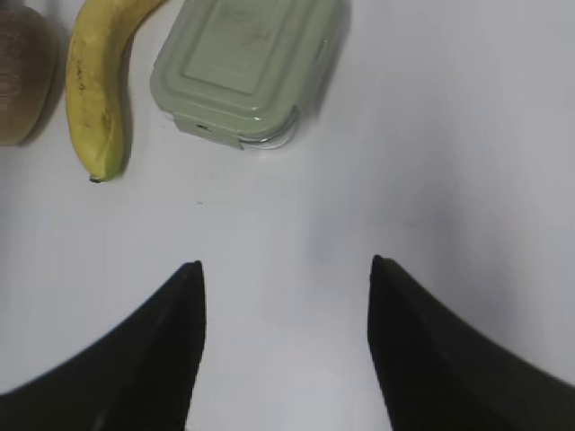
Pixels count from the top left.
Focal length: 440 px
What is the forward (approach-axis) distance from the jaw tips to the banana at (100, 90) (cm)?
The banana at (100, 90): 23.6 cm.

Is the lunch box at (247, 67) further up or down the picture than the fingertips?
The lunch box at (247, 67) is further up in the picture.

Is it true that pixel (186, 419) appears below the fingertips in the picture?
Yep.

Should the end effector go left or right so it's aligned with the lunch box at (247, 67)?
Left, as far as I can tell.

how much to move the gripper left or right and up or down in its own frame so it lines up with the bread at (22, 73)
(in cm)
The alignment correction needed for the bread at (22, 73) in the tool frame is 18.7 cm left and 2.3 cm up.

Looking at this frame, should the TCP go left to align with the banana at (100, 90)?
Yep.

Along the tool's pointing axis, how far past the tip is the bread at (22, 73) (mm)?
239 mm along the approach axis.

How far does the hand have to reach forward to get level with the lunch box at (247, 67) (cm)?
Approximately 19.1 cm.

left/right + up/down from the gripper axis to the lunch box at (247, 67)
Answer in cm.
Move the gripper 2.0 cm left and 3.3 cm up.

